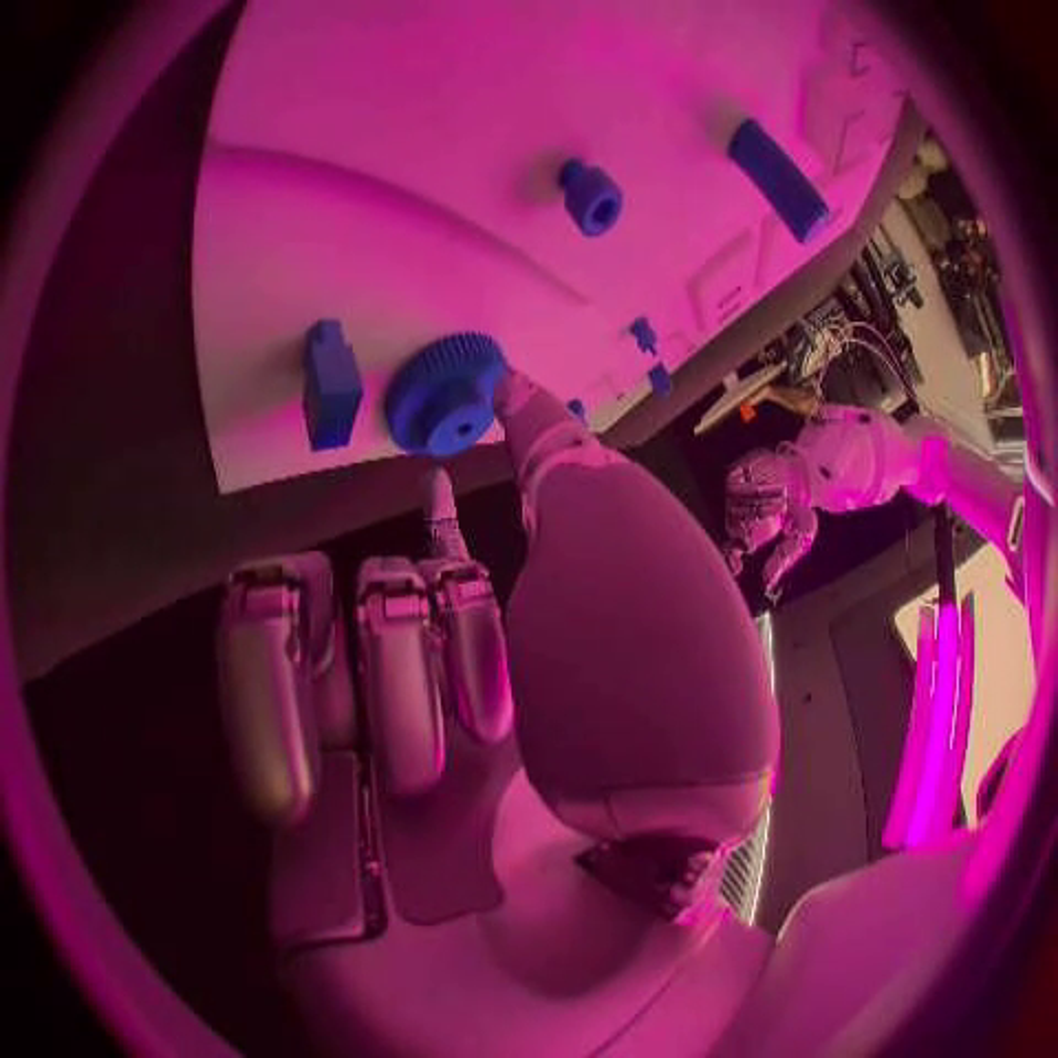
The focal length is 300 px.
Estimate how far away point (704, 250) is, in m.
0.123
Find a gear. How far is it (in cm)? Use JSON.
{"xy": [450, 395], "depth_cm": 11.1}
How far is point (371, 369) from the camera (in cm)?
9.5
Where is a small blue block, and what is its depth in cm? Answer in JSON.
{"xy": [333, 382], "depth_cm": 6.3}
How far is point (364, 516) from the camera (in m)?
0.213
